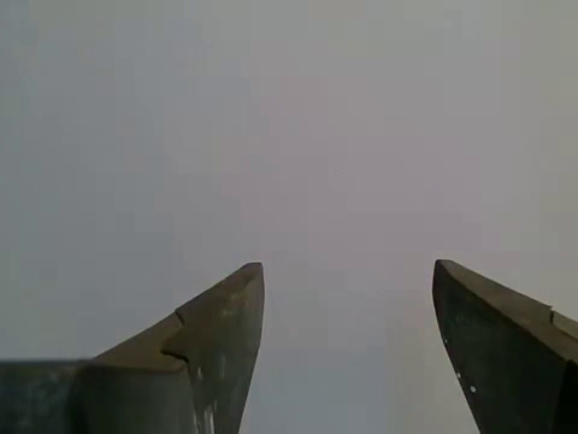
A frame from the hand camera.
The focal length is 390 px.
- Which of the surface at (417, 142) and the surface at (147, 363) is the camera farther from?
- The surface at (417, 142).
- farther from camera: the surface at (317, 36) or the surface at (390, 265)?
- The surface at (317, 36).
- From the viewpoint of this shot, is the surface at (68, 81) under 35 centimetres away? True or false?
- True.
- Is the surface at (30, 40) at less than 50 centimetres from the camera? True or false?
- True.
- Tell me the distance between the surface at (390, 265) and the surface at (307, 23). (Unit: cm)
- Approximately 17.4 centimetres.
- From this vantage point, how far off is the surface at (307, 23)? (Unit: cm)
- Approximately 26.7 centimetres.
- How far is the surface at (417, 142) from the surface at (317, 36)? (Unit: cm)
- Approximately 10.1 centimetres.
